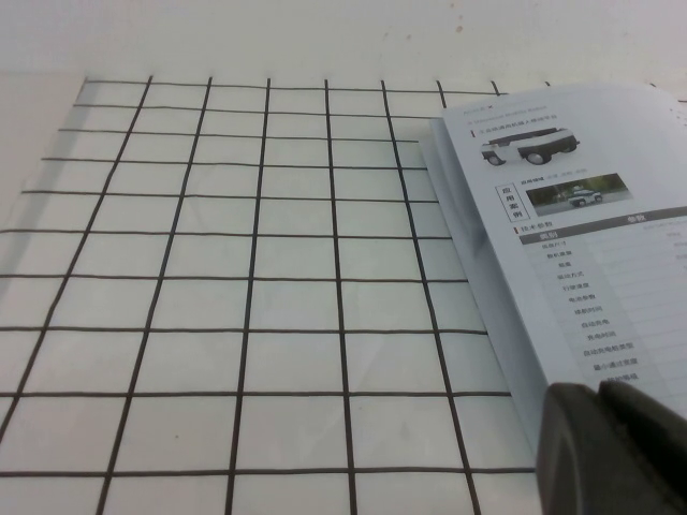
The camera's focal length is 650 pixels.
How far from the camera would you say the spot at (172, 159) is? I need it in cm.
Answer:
Looks like 45.6 cm.
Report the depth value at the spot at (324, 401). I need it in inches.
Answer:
The depth is 11.9 in.
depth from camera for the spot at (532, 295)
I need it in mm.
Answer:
The spot at (532, 295) sits about 331 mm away.
